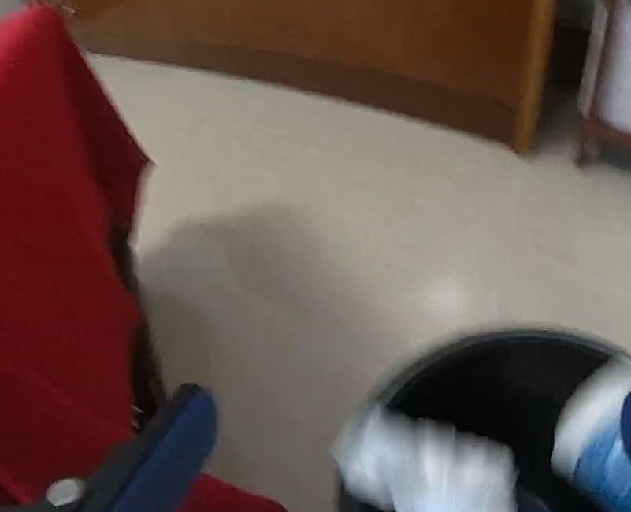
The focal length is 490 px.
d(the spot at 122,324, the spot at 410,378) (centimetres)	23.4
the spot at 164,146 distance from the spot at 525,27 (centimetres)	83.6
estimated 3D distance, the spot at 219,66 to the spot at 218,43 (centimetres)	8.1
